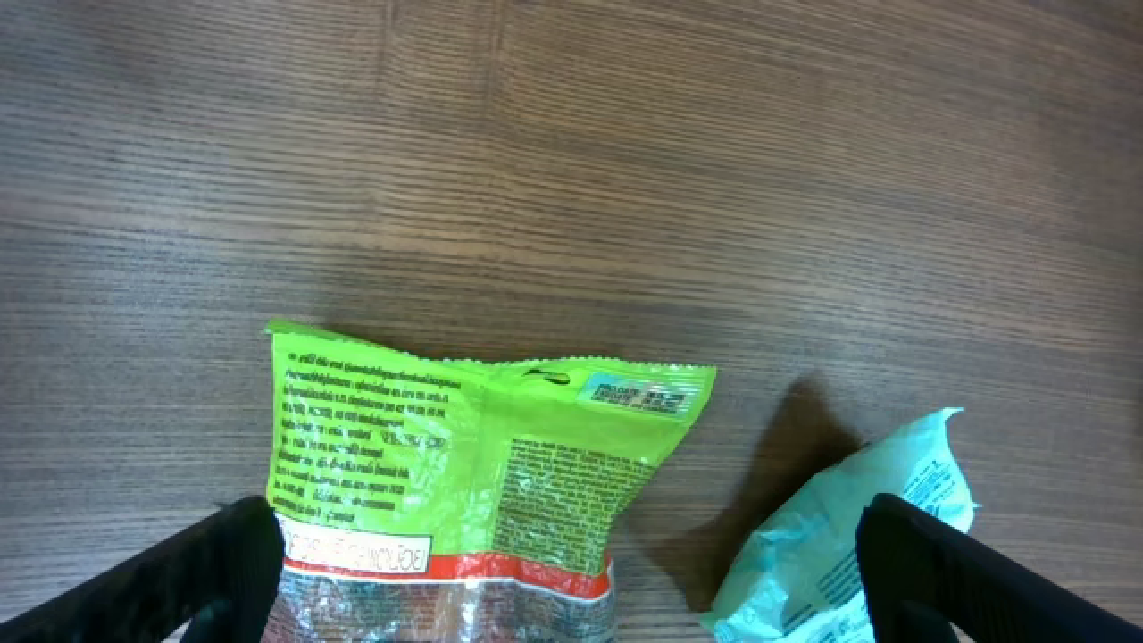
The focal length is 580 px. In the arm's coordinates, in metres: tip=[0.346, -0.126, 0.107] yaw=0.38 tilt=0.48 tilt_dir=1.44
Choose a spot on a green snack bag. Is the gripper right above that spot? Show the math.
Green snack bag: pixel (461, 467)
Going straight down, the gripper lands at: (498, 418)
Gap right in the picture ≈ -0.012 m
Gap up in the picture ≈ -0.014 m
Picture right, in the arm's axes = (cos(yaw), sin(yaw)) = (cos(0.38), sin(0.38)) = (0.929, 0.371)
Picture up, in the arm's axes = (-sin(yaw), cos(yaw)) = (-0.371, 0.929)
Move = gap right · picture right + gap up · picture up = -0.012 · (0.929, 0.371) + (-0.014) · (-0.371, 0.929) = (-0.006, -0.017) m
New position = tip + move = (0.346, -0.126) + (-0.006, -0.017) = (0.340, -0.143) m
Length of the move = √((-0.006)² + (-0.017)²) = 0.018 m
Lined up (within 0.02 m)? 0.018 < 0.02, so yes
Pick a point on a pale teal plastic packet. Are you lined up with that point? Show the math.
Pale teal plastic packet: pixel (792, 597)
Going straight down, the gripper lands at: (498, 418)
Gap right in the picture ≈ 0.108 m
Gap up in the picture ≈ -0.071 m
Picture right, in the arm's axes = (cos(yaw), sin(yaw)) = (cos(0.38), sin(0.38)) = (0.929, 0.371)
Picture up, in the arm's axes = (-sin(yaw), cos(yaw)) = (-0.371, 0.929)
Move = gap right · picture right + gap up · picture up = 0.108 · (0.929, 0.371) + (-0.071) · (-0.371, 0.929) = (0.127, -0.026) m
New position = tip + move = (0.346, -0.126) + (0.127, -0.026) = (0.473, -0.152) m
Length of the move = √(0.127² + (-0.026)²) = 0.130 m
Lined up (within 0.02 m)? 0.130 ≥ 0.02, so no
